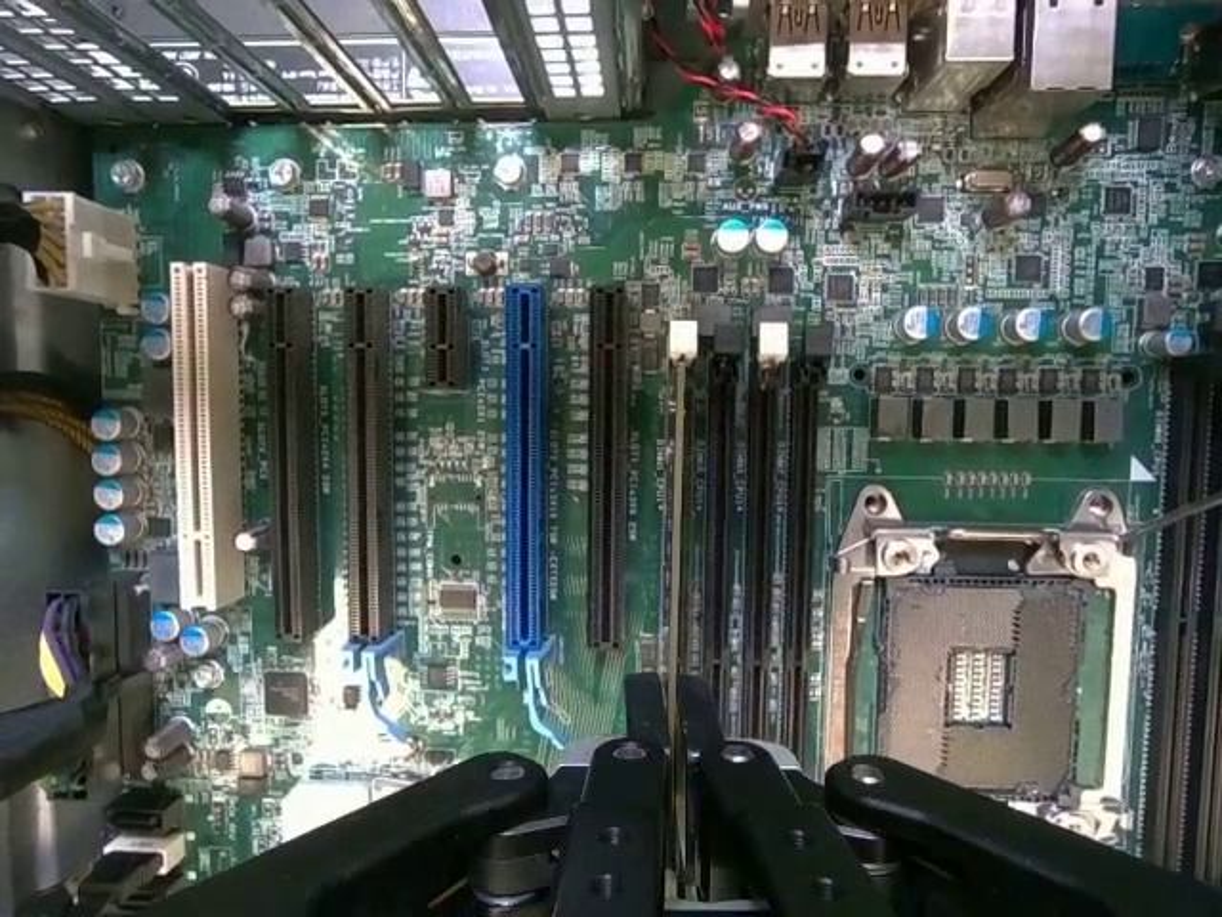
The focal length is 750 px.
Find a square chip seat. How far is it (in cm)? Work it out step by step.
Location: (978, 669)
Edges: (828, 638), (1137, 661)
Apparent size = sqrt((1137 - 828)**2 + (661 - 638)**2) = 310 px
Actual size ~ 7.9 cm
Depth = focal length * actual size / apparent size = 750 * 7.9 / 310 = 19.1 cm
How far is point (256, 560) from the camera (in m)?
0.200
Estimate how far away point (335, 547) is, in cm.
19.9
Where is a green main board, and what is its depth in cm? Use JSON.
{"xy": [457, 449], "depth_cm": 19.6}
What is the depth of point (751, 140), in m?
0.175
